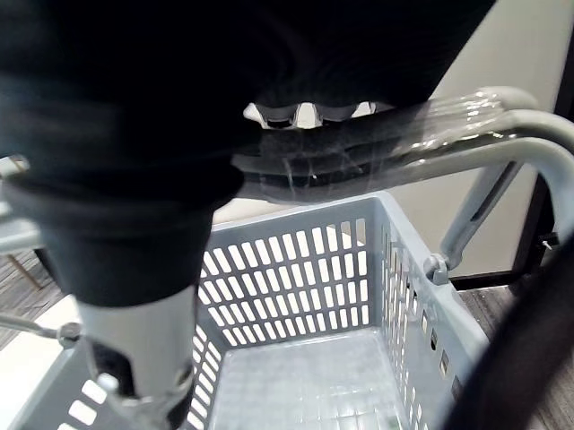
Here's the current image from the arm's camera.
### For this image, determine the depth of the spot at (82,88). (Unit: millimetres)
43 mm

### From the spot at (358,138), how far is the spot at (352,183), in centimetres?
1.6 cm

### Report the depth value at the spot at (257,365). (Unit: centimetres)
37.6 cm

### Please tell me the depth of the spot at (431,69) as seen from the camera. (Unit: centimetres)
6.4 cm

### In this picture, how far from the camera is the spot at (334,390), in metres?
0.333 m

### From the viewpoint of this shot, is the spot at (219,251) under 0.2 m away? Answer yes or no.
no

